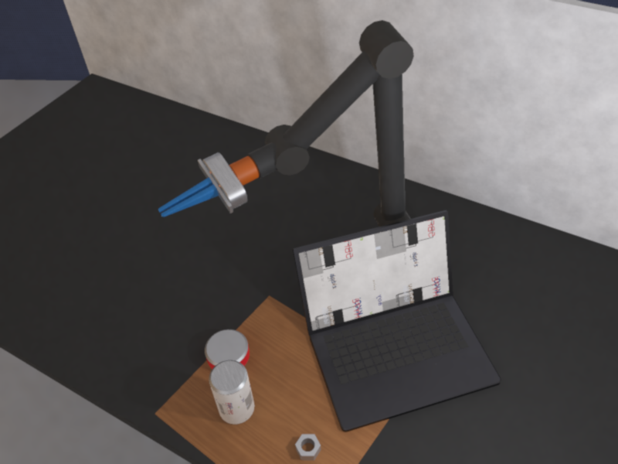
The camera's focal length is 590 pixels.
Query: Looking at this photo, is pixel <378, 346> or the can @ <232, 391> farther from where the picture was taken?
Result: Pixel <378, 346> is the farther one.
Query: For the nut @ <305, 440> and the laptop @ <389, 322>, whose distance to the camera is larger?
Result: The laptop sits farther back.
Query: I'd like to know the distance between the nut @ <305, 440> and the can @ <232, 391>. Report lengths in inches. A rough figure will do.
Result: It comes to 7 inches.
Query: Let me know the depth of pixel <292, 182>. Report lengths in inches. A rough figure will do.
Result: The depth is 60 inches.
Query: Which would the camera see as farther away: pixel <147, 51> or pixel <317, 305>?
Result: Looks like pixel <147, 51>.
